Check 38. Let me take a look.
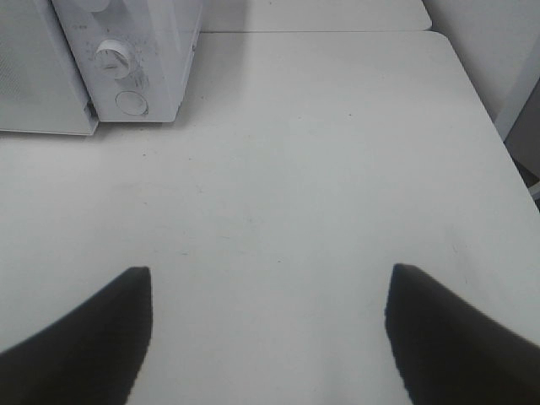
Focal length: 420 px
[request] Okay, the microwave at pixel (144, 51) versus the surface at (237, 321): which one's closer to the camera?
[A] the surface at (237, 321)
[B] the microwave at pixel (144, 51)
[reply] [A] the surface at (237, 321)
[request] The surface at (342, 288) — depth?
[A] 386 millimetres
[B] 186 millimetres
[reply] [A] 386 millimetres
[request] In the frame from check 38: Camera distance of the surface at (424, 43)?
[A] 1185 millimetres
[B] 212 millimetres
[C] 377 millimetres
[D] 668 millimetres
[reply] [D] 668 millimetres
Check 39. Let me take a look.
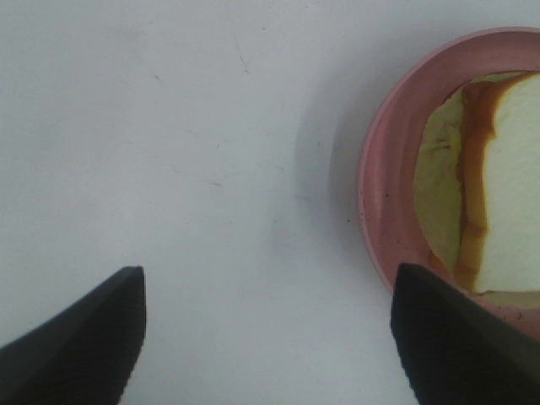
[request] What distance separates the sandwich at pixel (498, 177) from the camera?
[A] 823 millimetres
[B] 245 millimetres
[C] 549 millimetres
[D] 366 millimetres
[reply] [B] 245 millimetres
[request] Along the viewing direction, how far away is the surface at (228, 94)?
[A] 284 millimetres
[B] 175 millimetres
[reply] [A] 284 millimetres
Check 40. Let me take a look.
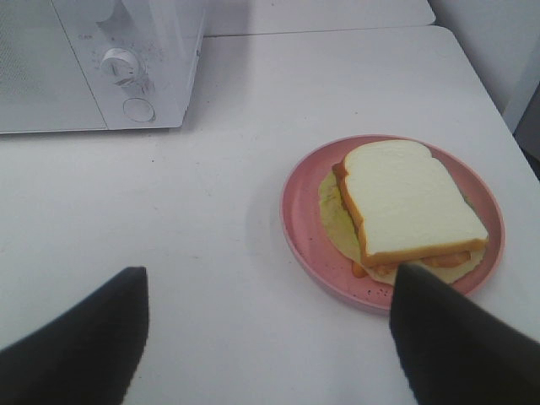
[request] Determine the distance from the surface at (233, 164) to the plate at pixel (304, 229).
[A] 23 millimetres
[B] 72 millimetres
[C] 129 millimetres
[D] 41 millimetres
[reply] [C] 129 millimetres
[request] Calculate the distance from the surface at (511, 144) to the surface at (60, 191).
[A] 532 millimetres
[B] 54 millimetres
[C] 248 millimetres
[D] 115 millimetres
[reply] [A] 532 millimetres
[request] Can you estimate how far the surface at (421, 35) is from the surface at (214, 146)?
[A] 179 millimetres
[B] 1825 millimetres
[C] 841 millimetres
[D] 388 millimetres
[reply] [D] 388 millimetres
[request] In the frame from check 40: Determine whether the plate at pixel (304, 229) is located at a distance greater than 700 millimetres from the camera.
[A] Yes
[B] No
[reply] [B] No
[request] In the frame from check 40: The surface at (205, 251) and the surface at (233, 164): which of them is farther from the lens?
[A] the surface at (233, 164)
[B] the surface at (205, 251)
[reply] [A] the surface at (233, 164)
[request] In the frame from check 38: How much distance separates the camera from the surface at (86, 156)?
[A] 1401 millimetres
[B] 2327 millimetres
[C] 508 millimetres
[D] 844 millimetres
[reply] [C] 508 millimetres
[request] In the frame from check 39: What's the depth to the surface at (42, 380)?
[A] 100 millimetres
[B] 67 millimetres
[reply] [B] 67 millimetres
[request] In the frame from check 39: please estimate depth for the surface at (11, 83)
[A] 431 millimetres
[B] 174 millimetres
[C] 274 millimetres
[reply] [C] 274 millimetres
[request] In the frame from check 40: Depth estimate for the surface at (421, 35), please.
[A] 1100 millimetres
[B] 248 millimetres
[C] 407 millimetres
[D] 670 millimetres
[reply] [D] 670 millimetres
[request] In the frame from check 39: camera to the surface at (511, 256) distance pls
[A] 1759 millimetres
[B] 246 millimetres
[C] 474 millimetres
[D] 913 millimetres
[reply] [B] 246 millimetres
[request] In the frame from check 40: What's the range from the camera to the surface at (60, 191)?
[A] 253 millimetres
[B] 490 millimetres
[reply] [B] 490 millimetres
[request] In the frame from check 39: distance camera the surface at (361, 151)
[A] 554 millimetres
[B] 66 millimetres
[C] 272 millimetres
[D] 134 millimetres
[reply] [C] 272 millimetres
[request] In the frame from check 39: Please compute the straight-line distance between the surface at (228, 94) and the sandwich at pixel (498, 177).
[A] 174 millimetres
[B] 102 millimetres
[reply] [A] 174 millimetres
